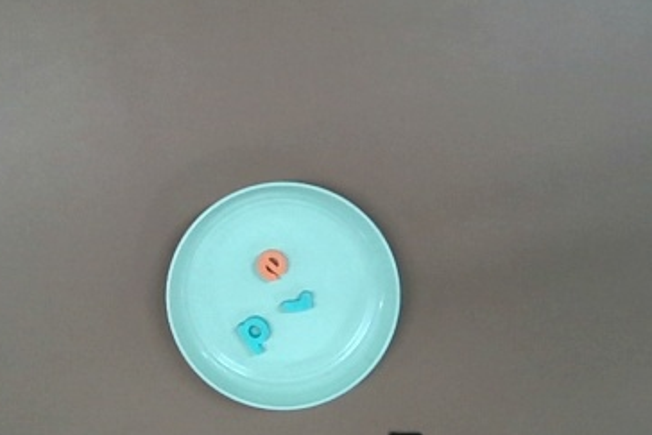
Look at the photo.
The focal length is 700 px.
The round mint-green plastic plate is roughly 198 millimeters across.
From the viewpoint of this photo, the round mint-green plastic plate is 612 millimeters away.
